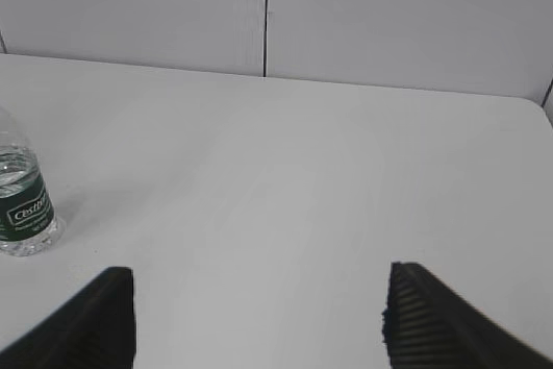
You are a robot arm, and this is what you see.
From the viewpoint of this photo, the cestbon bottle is 422 millimetres away.
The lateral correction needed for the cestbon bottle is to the left.
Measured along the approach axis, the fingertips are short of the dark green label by 304 millimetres.
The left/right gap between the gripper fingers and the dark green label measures 206 millimetres to the left.
